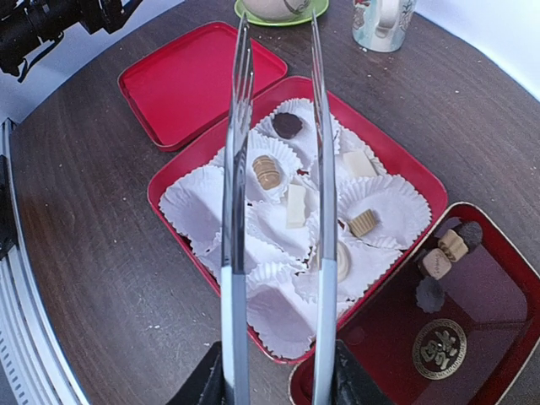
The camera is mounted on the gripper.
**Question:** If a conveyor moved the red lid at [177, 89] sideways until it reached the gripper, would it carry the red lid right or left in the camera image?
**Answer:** right

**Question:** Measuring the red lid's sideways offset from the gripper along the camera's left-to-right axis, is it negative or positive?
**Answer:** negative

